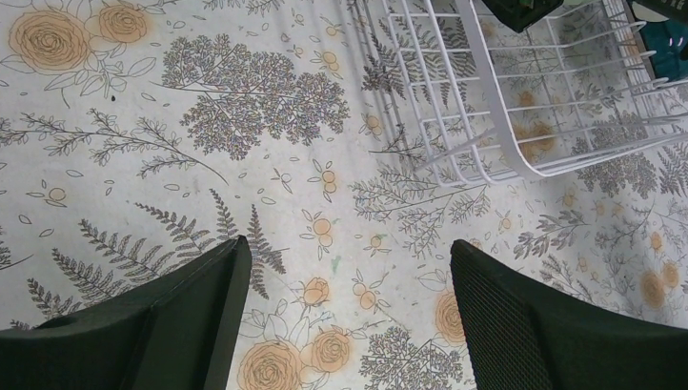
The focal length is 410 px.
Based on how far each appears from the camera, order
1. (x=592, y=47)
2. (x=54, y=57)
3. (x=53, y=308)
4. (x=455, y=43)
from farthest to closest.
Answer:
(x=592, y=47) → (x=455, y=43) → (x=54, y=57) → (x=53, y=308)

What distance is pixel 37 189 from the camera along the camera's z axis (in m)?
0.224

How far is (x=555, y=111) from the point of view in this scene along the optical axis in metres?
0.417

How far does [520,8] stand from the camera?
321 millimetres

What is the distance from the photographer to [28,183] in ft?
0.732

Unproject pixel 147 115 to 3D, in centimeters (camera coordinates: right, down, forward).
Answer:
(-12.2, -4.9, 25.5)

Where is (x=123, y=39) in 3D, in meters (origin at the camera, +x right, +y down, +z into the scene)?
(-0.139, -0.098, 0.259)

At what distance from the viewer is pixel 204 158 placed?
263 mm

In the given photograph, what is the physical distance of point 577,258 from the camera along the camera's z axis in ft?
1.261

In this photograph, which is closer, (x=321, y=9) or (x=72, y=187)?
(x=72, y=187)

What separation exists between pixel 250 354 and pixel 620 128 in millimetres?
463

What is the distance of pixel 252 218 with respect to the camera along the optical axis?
26.8 cm

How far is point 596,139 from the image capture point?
1.427 ft

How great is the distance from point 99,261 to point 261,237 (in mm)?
91

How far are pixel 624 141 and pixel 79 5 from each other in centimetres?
52.7

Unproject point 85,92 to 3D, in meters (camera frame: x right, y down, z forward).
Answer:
(-0.153, -0.060, 0.243)

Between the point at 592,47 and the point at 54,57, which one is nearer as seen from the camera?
the point at 54,57

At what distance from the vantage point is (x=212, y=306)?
4.34 inches

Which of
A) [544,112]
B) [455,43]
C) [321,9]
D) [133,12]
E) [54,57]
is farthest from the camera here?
[544,112]

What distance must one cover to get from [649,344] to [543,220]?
0.361 metres

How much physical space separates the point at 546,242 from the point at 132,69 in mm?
360

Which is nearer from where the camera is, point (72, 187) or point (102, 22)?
point (72, 187)

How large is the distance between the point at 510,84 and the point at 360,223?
22.2 centimetres
